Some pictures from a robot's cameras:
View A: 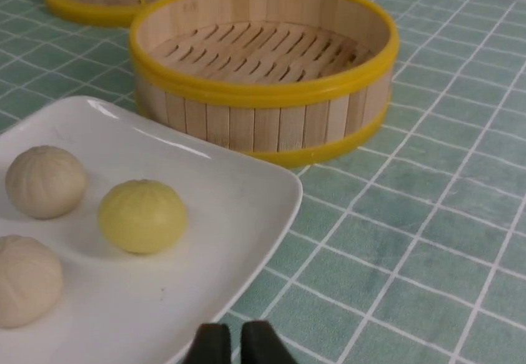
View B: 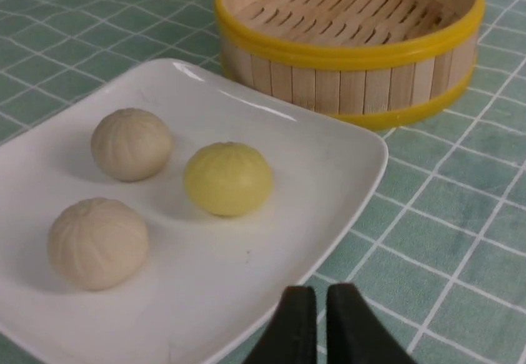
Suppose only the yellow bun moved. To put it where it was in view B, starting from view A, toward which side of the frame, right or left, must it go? right
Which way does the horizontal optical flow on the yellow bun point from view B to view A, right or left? left
